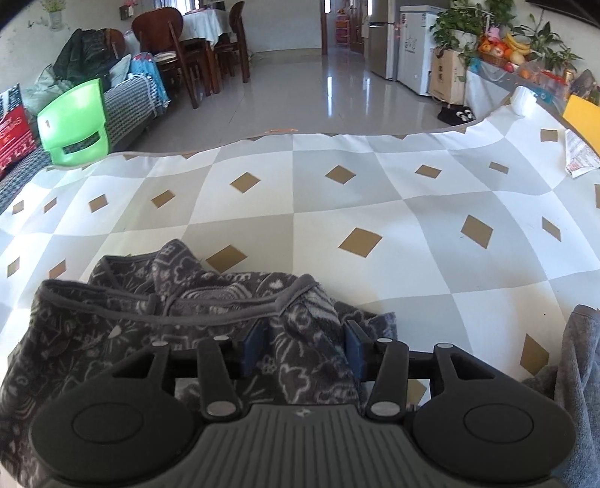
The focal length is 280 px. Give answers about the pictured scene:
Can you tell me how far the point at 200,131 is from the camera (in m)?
1.357

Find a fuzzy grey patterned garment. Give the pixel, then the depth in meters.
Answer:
[124, 319], 0.227 meters

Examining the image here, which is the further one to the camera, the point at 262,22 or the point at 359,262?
the point at 262,22

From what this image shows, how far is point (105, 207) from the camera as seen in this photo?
47.7 cm

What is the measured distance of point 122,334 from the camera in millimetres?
211

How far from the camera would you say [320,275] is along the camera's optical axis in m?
0.307

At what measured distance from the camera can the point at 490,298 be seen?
0.256m

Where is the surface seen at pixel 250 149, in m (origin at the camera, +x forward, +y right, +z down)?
(0.555, -0.109, -0.236)

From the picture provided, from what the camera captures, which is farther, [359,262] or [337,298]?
[359,262]

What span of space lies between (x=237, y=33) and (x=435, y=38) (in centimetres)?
163.7

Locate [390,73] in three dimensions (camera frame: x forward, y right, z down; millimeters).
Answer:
(1976, 784, -1655)

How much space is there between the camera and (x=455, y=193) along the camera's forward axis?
397 millimetres

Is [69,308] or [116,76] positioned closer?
[69,308]

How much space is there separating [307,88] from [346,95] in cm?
33.1

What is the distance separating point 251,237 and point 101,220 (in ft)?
1.130

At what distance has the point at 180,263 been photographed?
28.2 cm

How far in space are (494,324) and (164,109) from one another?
1.949m

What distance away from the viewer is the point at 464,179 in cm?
42.7
